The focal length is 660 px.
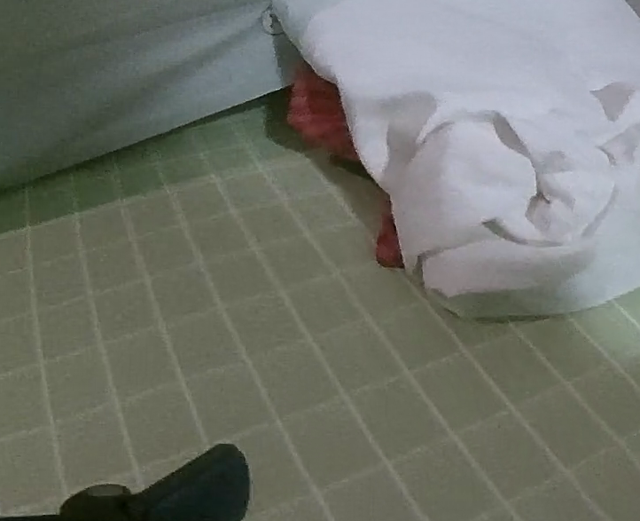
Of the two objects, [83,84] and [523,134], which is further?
[83,84]

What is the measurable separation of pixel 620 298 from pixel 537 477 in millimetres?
174

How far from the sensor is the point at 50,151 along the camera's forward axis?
1.546 ft

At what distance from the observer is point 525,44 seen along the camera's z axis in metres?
0.441

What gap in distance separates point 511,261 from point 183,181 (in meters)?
0.286

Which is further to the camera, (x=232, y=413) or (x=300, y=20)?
(x=300, y=20)

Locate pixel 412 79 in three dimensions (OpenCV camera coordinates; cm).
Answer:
(5.7, -11.7, 41.7)

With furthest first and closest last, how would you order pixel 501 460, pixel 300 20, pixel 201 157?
pixel 201 157 → pixel 300 20 → pixel 501 460

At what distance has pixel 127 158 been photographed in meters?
0.562

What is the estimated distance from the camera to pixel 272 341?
399 mm

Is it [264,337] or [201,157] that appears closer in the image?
[264,337]

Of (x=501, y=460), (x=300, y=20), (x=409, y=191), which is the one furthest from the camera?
(x=300, y=20)

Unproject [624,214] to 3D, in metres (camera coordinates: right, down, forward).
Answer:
(0.185, -0.030, 0.375)

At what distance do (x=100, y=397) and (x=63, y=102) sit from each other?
211 millimetres

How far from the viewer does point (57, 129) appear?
45.5 cm

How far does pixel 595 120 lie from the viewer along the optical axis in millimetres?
385

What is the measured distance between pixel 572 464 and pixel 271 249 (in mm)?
249

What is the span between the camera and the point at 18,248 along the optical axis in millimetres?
468

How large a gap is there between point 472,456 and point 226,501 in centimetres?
23.7

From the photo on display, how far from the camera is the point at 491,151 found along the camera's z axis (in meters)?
0.366

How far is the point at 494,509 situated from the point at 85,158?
410 millimetres

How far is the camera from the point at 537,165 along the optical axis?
364 mm

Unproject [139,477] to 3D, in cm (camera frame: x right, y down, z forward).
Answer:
(-9.7, 10.8, 32.1)
